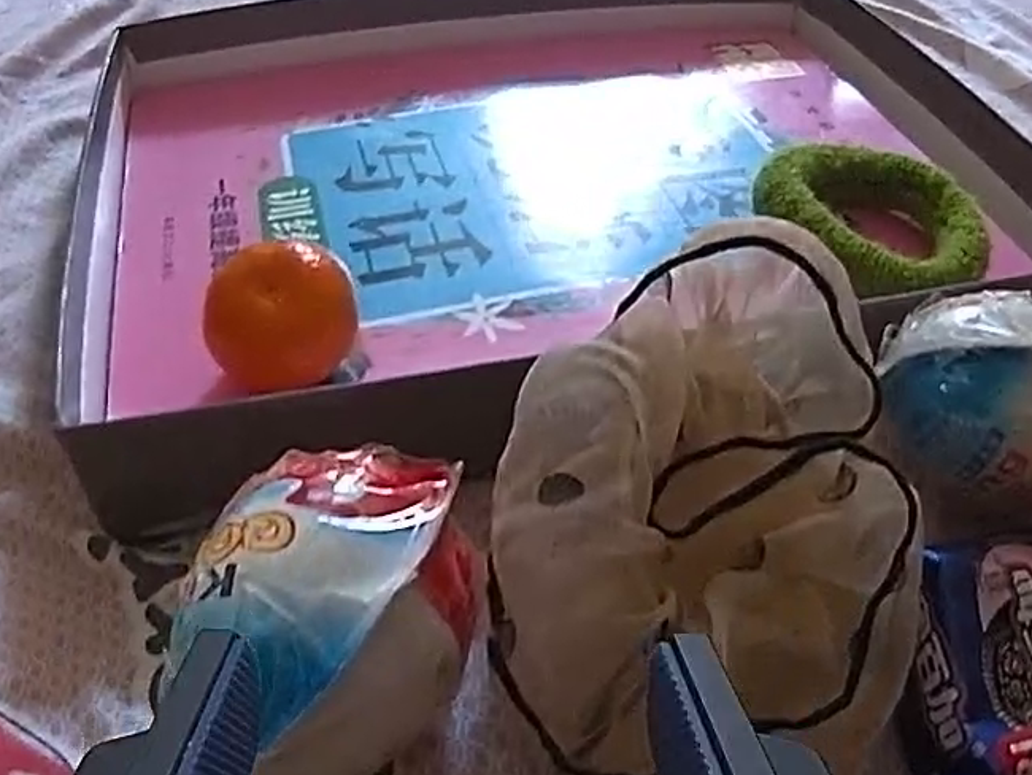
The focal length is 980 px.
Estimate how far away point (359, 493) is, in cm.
16.4
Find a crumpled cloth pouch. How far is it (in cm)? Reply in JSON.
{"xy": [702, 489], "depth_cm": 18.6}
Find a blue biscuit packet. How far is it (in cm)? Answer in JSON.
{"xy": [1028, 664], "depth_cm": 16.9}
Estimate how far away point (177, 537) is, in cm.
22.1
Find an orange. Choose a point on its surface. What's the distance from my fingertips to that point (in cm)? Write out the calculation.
Where the fingertips would meet: at (461, 657), depth ≈ 13.1 cm
Orange: at (281, 315), depth ≈ 23.2 cm
Ahead = object depth - fingertip depth = 23.2 - 13.1 = 10.1 cm
Right of the fingertips ≈ -4.3 cm
Down from the fingertips ≈ -5.5 cm
Total distance = √(ahead² + right² + down²) = √(10.1² + (-4.3)² + (-5.5)²) = 12.3 cm
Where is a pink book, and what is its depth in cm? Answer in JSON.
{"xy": [194, 204], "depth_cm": 31.4}
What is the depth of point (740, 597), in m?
0.170
